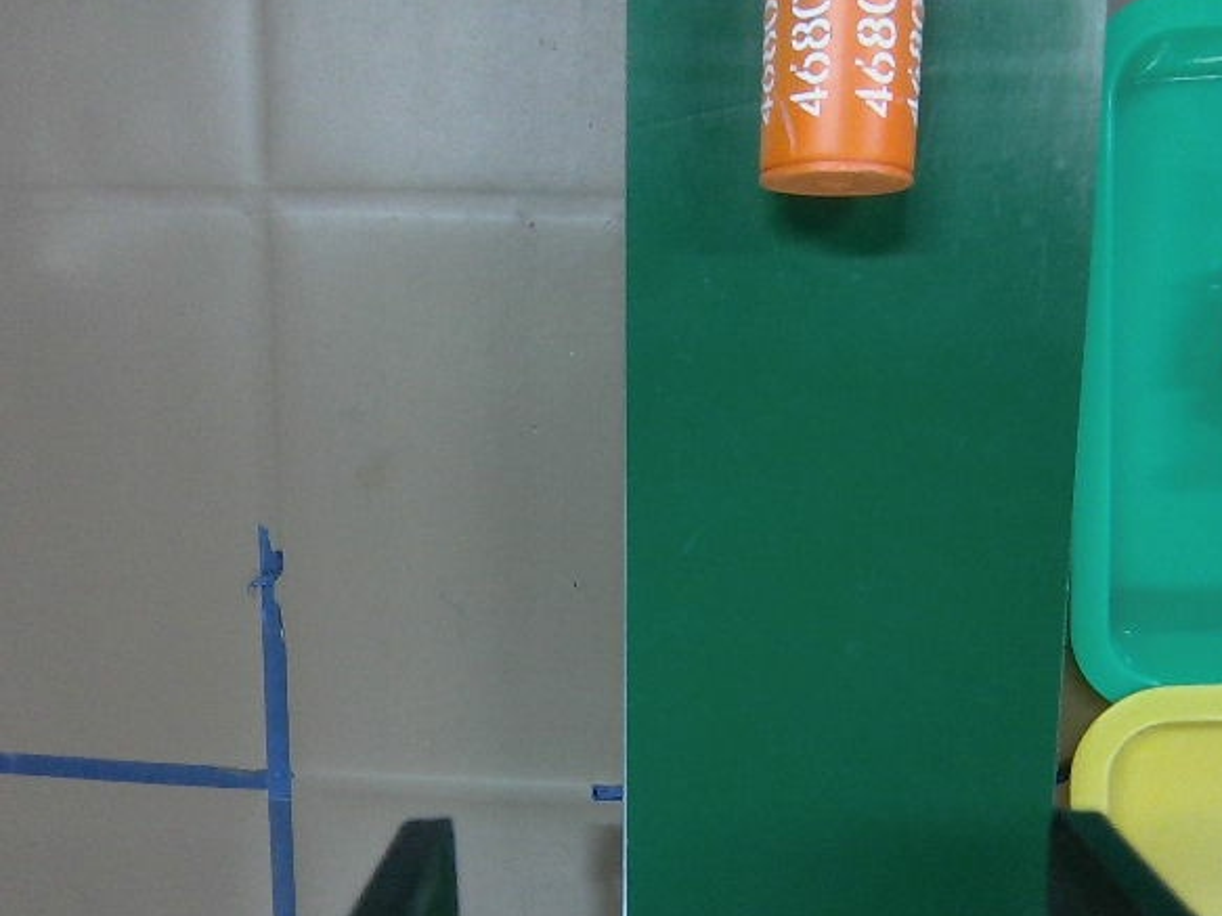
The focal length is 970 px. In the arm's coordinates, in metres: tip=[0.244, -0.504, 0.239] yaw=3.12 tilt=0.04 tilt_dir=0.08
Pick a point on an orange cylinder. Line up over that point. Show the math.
Orange cylinder: at (841, 82)
Spot straight below the gripper: (734, 612)
Gap right in the image ≈ 0.030 m
Gap up in the image ≈ 0.159 m
Image right, in the arm's axes = (cos(yaw), sin(yaw)) = (cos(3.12), sin(3.12)) = (-1.000, 0.022)
Image up, in the arm's axes = (-sin(yaw), cos(yaw)) = (-0.022, -1.000)
Move = gap right × image right + gap up × image up = 0.030 × (-1.000, 0.022) + 0.159 × (-0.022, -1.000) = (-0.033, -0.158) m
Goal = tip + move = (0.244, -0.504) + (-0.033, -0.158) = (0.211, -0.662) m
Length of the move = √((-0.033)² + (-0.158)²) = 0.161 m
Already lined up (within 0.02 m)? 0.161 ≥ 0.02, so no
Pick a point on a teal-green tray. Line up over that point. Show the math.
Teal-green tray: at (1208, 527)
Spot straight below the gripper: (734, 612)
Gap right in the image ≈ 0.189 m
Gap up in the image ≈ 0.018 m
Image right, in the arm's axes = (cos(yaw), sin(yaw)) = (cos(3.12), sin(3.12)) = (-1.000, 0.022)
Image up, in the arm's axes = (-sin(yaw), cos(yaw)) = (-0.022, -1.000)
Move = gap right × image right + gap up × image up = 0.189 × (-1.000, 0.022) + 0.018 × (-0.022, -1.000) = (-0.189, -0.014) m
Goal = tip + move = (0.244, -0.504) + (-0.189, -0.014) = (0.055, -0.518) m
Length of the move = √((-0.189)² + (-0.014)²) = 0.190 m
Already lined up (within 0.02 m)? 0.190 ≥ 0.02, so no
